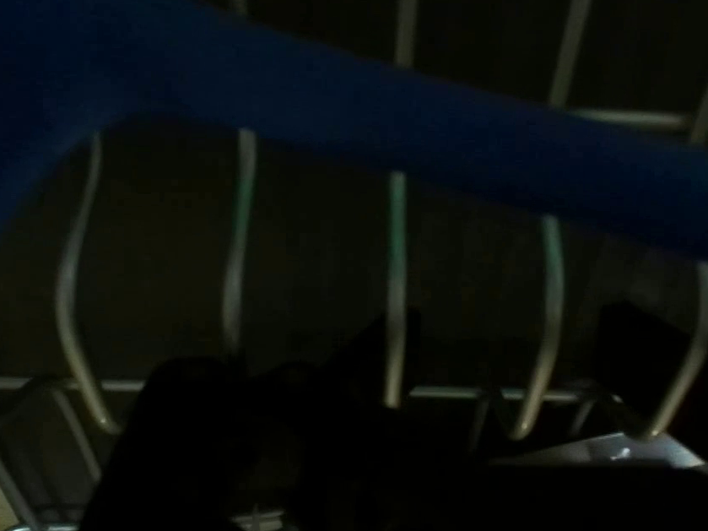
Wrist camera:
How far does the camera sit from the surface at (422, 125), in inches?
about 4.4 inches
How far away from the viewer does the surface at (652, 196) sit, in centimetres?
about 11.0 centimetres
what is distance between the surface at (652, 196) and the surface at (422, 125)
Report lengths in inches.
about 1.7 inches
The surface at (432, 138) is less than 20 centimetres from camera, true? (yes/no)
yes
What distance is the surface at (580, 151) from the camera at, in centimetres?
about 11.1 centimetres
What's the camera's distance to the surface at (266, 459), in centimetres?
about 10.7 centimetres
